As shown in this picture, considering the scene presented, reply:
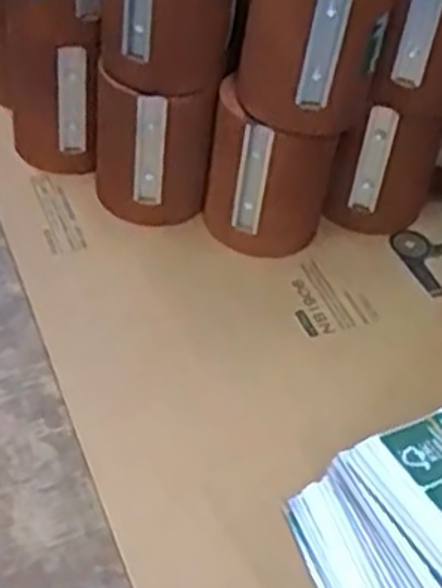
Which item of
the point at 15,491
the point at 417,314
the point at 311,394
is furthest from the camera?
the point at 417,314

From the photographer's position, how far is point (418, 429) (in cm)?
44.7

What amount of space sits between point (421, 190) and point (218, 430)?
9.05 inches

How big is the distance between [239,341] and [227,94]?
0.153m

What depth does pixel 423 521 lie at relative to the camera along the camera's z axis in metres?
0.410

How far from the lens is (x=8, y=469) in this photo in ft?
1.597

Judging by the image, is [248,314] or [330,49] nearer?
[330,49]

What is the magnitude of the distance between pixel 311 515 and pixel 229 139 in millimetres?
245

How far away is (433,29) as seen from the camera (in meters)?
0.542

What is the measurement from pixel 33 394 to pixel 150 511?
10.2cm

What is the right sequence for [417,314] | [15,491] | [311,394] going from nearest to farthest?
[15,491] → [311,394] → [417,314]

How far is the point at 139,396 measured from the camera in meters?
0.536

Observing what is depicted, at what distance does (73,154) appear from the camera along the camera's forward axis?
25.33 inches

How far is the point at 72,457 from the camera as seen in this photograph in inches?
19.63

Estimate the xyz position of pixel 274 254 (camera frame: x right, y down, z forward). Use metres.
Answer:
(0.035, -0.026, 0.611)

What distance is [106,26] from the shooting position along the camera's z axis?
1.920ft

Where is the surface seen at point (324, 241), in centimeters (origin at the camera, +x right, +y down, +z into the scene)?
(7.2, -3.6, 63.6)

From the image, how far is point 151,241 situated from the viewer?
24.22 inches

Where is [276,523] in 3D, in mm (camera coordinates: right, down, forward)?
(29, 118, 470)

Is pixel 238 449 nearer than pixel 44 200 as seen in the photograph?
Yes

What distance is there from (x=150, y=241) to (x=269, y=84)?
0.137 m
